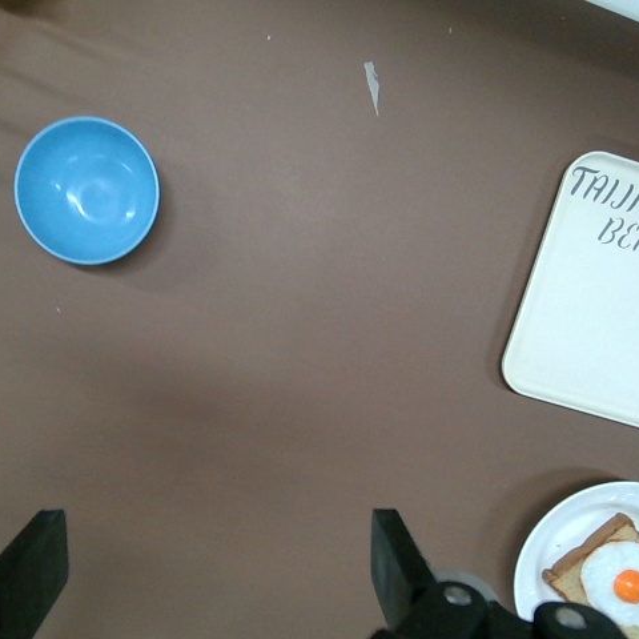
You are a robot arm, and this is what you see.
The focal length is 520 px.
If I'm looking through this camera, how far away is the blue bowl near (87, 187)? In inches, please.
~20.2 in
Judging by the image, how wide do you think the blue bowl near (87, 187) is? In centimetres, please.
~13.3 cm
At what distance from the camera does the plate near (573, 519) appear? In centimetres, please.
~56.1 cm
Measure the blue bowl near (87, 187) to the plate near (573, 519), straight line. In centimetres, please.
~62.7 cm
